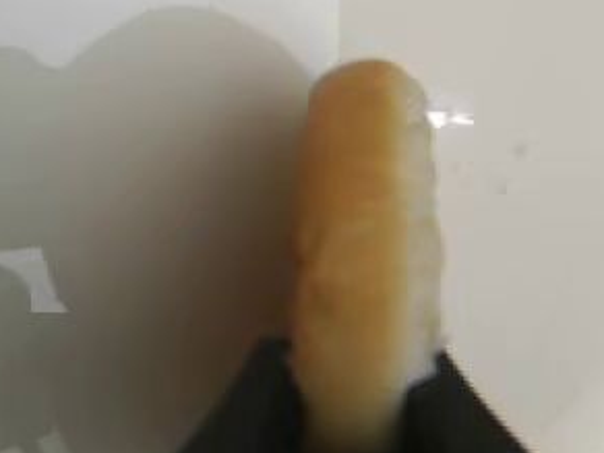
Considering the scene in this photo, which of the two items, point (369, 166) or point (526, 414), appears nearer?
point (369, 166)

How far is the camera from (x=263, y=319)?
0.181 m

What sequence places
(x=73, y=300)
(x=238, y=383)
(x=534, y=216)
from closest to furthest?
(x=238, y=383) < (x=73, y=300) < (x=534, y=216)

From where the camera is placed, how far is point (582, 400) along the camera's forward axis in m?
0.222

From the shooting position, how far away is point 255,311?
0.590 feet

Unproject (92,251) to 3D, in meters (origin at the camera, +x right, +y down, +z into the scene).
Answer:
(-0.033, 0.004, 0.164)

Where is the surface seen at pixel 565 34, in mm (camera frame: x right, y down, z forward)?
(51, -37, 192)

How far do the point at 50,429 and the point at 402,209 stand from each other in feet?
0.279

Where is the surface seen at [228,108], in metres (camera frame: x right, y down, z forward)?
(-0.012, -0.019, 0.167)

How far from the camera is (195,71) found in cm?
16.2

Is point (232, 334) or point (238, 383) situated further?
point (232, 334)

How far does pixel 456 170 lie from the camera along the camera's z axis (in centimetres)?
19.0

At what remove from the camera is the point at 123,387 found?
0.569ft

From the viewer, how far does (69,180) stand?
159mm

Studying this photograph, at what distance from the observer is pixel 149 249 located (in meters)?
0.168

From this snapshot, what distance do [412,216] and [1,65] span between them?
0.233 ft

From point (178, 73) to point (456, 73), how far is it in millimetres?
53

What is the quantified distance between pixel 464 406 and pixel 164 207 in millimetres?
81

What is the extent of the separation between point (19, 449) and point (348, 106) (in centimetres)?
8.6

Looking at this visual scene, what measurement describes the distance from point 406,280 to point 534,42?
96 millimetres

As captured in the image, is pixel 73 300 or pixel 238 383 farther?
pixel 73 300

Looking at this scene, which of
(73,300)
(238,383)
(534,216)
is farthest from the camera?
(534,216)

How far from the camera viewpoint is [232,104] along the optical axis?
0.547 feet
